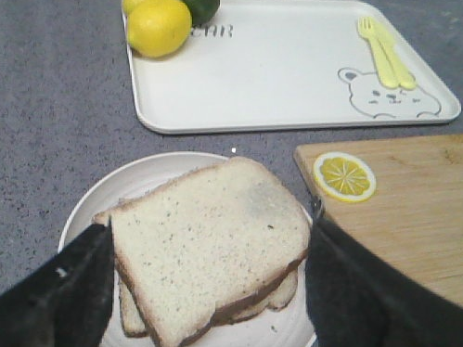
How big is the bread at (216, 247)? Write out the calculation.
Physical span ≈ 13.7 cm
Endpoints: (131, 291), (300, 205)
Span in pixels = √((300 - 131)² + (291 - 205)²) = 190 px
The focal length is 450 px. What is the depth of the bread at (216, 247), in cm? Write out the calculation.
Distance from the camera = focal length × physical span / span in pixels = 450 × 13.7 / 190 = 32.4 cm
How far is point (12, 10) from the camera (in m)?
0.566
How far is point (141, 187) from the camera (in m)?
0.387
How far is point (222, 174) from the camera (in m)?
0.351
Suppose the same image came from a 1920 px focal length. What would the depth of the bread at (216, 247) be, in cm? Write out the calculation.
Distance from the camera = focal length × physical span / span in pixels = 1920 × 13.7 / 190 = 138.4 cm
